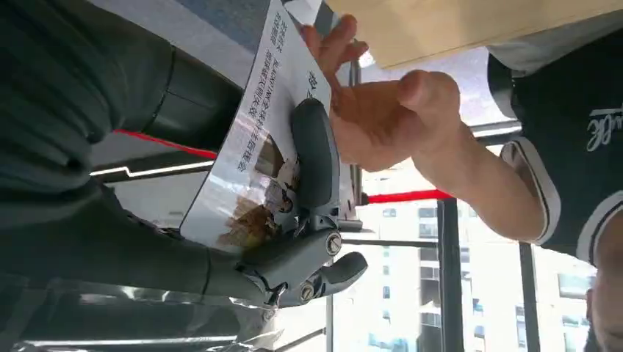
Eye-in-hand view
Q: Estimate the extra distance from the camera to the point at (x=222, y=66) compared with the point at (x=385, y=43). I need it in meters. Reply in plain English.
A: Roughly 1.61 metres farther from the camera.
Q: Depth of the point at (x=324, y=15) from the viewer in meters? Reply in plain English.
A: Approximately 1.38 metres.
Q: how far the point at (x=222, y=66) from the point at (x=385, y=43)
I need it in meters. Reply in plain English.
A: Just about 1.83 metres.
